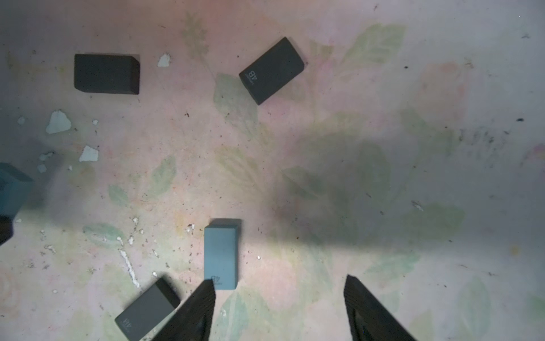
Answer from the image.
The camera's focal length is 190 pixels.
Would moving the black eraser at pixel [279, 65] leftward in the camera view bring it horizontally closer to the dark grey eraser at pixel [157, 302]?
yes
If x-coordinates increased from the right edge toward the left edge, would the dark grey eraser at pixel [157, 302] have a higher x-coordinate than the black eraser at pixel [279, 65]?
yes
